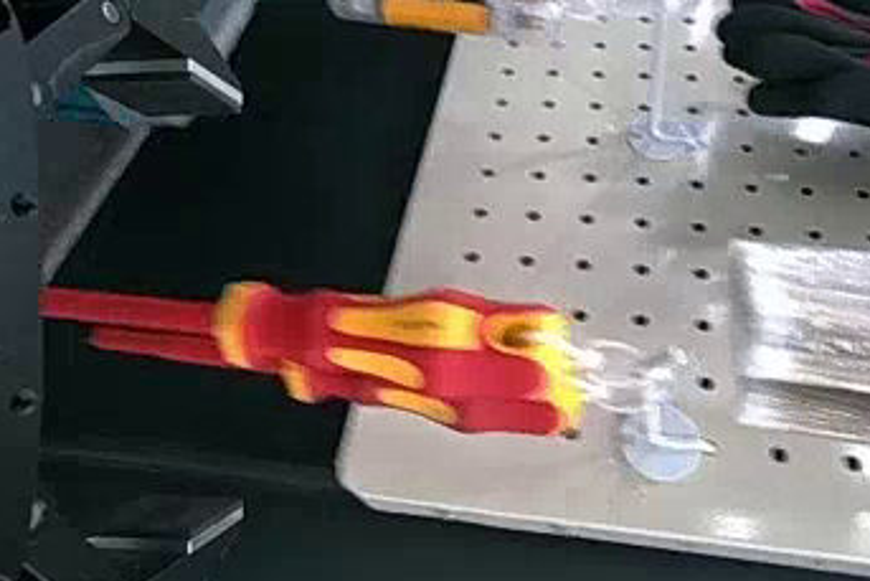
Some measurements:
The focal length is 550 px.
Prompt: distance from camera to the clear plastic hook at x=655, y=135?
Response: 12.4 inches

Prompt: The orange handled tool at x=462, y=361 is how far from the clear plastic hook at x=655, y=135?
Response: 8.8 inches

